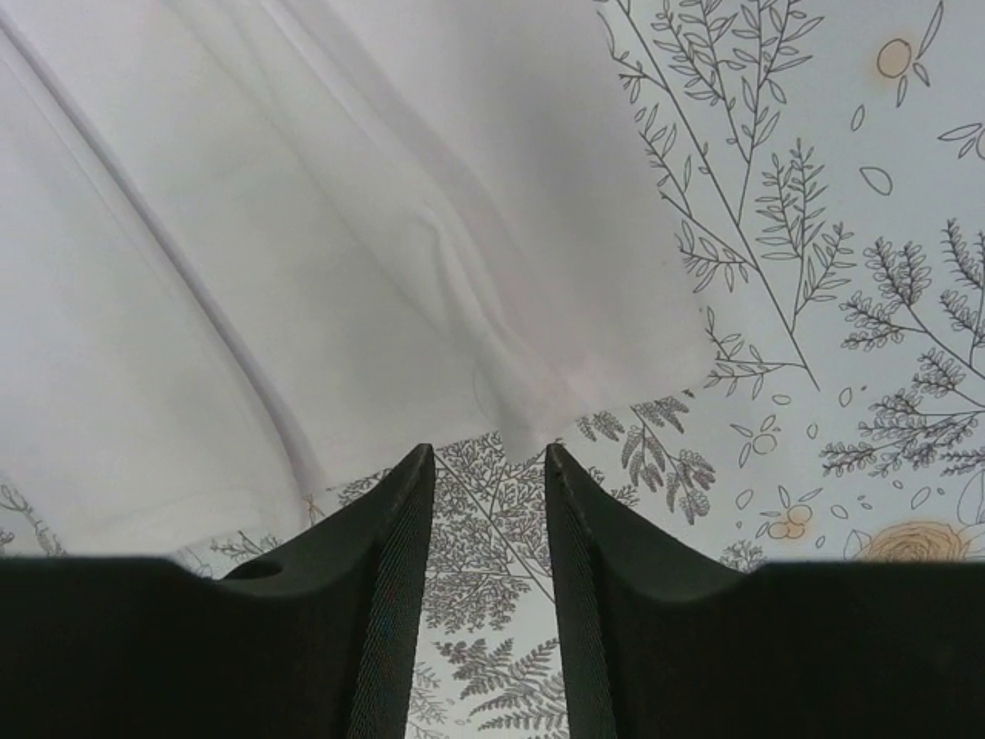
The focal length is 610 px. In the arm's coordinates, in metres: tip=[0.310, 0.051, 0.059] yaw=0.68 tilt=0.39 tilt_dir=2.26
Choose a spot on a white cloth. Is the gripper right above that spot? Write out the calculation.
White cloth: pixel (405, 203)
Spot straight below the gripper: (490, 366)
Error right in the picture ≈ -0.023 m
Error up in the picture ≈ 0.051 m
Picture right, in the arm's axes = (cos(yaw), sin(yaw)) = (cos(0.68), sin(0.68)) = (0.778, 0.629)
Picture up, in the arm's axes = (-sin(yaw), cos(yaw)) = (-0.629, 0.778)
Move = error right × picture right + error up × picture up = -0.023 × (0.778, 0.629) + 0.051 × (-0.629, 0.778) = (-0.050, 0.025) m
Target = tip + move = (0.310, 0.051) + (-0.050, 0.025) = (0.260, 0.076) m
Length of the move = √((-0.050)² + 0.025²) = 0.056 m
Lined up (within 0.02 m)? 0.056 ≥ 0.02, so no
